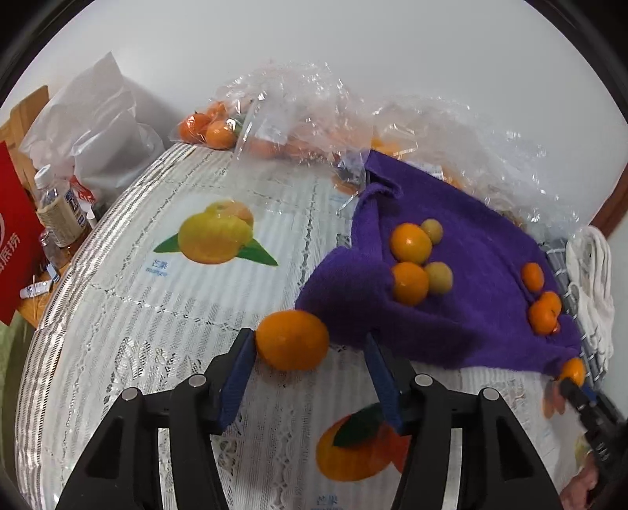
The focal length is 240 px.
breadth of the loose orange (centimeters): 3.6
point-to-point distance the tablecloth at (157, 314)–the purple towel at (471, 275) (centimeters): 26.7
the tablecloth or the purple towel in front: tablecloth
